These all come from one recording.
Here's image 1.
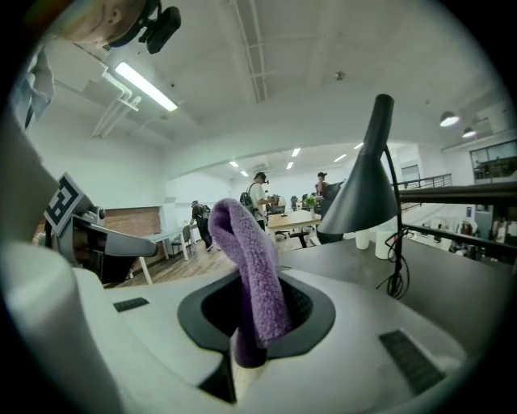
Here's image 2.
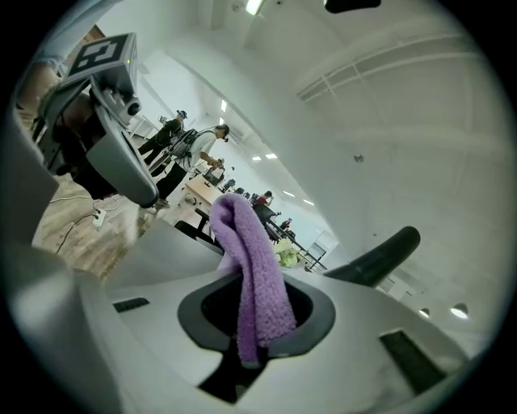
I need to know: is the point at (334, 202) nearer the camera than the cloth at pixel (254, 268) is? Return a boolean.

False

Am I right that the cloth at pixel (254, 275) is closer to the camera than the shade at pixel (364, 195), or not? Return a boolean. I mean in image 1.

True

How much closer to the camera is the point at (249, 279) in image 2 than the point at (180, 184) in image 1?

317 cm

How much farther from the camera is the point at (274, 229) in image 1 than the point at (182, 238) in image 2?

102 cm

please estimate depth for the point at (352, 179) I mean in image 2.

Approx. 257 cm

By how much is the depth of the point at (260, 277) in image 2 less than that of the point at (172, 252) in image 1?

260 cm

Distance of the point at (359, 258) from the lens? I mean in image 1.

Approx. 44 cm

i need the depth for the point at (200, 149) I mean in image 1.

Approx. 254 cm

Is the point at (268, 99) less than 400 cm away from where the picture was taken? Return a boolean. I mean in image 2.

True

